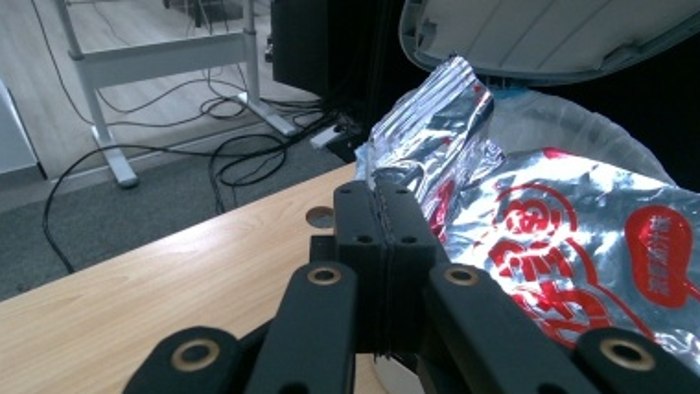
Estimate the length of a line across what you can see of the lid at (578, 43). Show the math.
Physical size: about 18.9 cm
Endpoints: (402, 43), (676, 43)
Size in the image = 676 - 402 = 274 px
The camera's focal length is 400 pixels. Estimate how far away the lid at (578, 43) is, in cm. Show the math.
Depth = focal length * physical size / size in the image = 400 * 18.9 / 274 = 27.6 cm
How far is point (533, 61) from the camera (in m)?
0.332
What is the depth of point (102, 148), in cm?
169.9
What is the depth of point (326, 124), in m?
2.076
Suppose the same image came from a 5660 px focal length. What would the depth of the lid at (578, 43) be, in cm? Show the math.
Depth = focal length * physical size / size in the image = 5660 * 18.9 / 274 = 390.4 cm
